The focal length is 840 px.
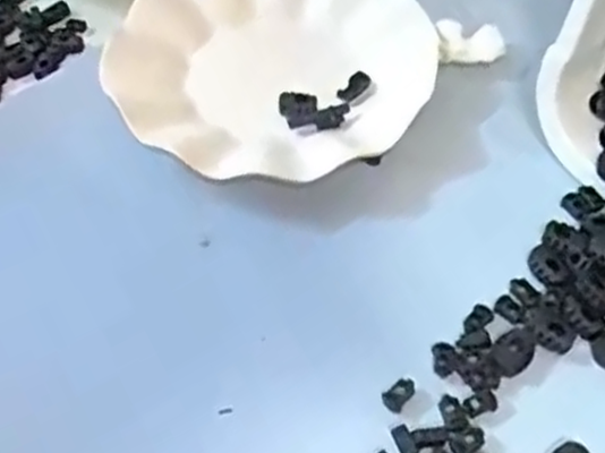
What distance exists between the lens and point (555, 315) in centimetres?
39.2

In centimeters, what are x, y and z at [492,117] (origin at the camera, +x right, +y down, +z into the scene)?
(10.8, -6.2, 47.2)

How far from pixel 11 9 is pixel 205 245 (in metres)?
0.35

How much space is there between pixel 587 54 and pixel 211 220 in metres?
0.21

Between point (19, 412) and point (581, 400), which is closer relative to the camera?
point (581, 400)

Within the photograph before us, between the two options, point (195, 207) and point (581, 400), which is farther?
point (195, 207)

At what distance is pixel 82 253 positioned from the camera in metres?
0.46

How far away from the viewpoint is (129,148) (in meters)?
0.46

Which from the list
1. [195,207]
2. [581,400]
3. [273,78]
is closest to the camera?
[581,400]

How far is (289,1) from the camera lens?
51.9 cm

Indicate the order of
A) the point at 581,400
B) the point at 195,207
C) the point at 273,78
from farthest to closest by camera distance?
the point at 273,78
the point at 195,207
the point at 581,400

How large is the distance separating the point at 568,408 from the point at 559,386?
0.42 inches

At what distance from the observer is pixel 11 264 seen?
1.503 ft

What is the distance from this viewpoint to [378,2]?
1.646 feet

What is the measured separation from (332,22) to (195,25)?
0.291 ft

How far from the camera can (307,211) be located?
0.43 m

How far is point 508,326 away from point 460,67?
0.550ft

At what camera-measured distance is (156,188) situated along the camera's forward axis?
44.6 centimetres

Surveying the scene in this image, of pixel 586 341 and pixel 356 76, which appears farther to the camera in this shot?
pixel 356 76

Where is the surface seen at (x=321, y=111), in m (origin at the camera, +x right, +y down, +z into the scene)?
(0.010, -0.064, 0.463)

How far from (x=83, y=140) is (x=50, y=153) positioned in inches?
0.80

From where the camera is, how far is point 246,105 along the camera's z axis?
0.48 meters

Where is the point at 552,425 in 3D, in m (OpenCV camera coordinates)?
(0.107, 0.085, 0.365)
